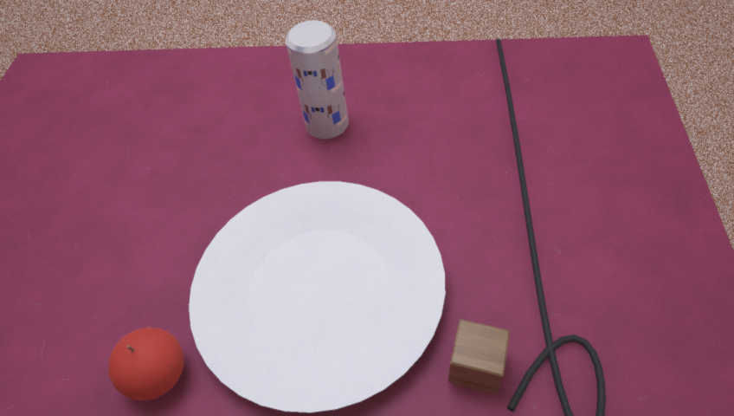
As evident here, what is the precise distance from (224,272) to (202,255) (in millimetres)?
46

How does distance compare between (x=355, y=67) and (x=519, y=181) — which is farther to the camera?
(x=355, y=67)

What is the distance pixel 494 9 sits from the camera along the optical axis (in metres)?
1.811

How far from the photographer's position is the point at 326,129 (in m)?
0.637

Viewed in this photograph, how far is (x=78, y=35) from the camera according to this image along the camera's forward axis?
6.285 feet

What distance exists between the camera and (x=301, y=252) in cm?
55.7

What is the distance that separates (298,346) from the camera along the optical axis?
0.497 meters

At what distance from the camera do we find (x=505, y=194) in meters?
0.585

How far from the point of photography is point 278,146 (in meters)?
0.654

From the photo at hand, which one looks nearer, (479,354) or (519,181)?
(479,354)

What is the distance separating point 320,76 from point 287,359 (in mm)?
290

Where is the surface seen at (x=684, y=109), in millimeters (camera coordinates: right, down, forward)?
(866, -268, 1477)

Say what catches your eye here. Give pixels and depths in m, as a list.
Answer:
- plate [317,296]: 0.525 m
- can [318,78]: 0.576 m
- block [479,356]: 0.434 m

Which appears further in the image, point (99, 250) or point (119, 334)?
point (99, 250)

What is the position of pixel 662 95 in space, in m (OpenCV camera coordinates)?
(0.357, -0.136, 0.654)

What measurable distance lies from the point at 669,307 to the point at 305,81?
0.420m

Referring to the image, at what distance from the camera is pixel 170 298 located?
1.777ft

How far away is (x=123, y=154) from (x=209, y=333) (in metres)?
0.293
